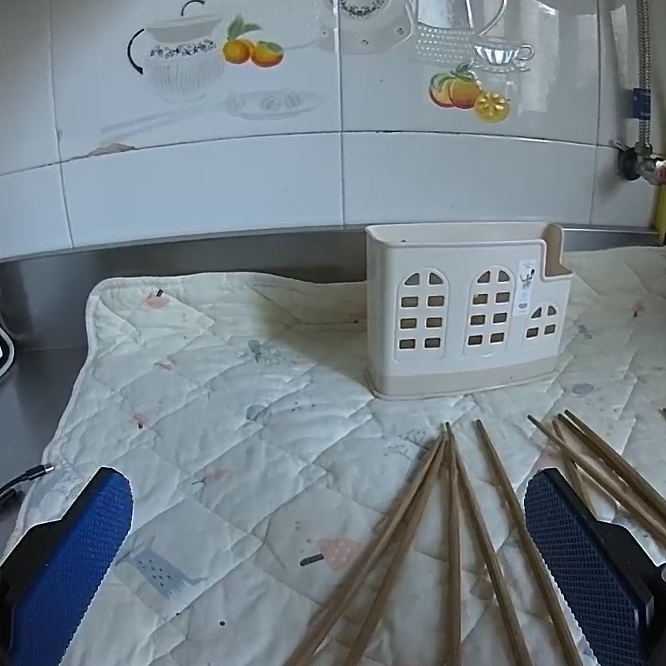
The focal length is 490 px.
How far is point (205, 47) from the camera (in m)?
0.45
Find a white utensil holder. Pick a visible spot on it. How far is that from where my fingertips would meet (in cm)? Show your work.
Where the fingertips would meet: at (327, 462), depth ~ 13.1 cm
White utensil holder: at (466, 304), depth ~ 39.8 cm
Ahead = object depth - fingertip depth = 39.8 - 13.1 = 26.7 cm
Right of the fingertips ~ 11.6 cm
Down from the fingertips ~ -6.1 cm
Total distance = sqrt(ahead**2 + right**2 + down**2) = sqrt(26.7**2 + 11.6**2 + (-6.1)**2) = 29.7 cm
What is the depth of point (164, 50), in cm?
44.4
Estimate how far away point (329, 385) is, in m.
0.45
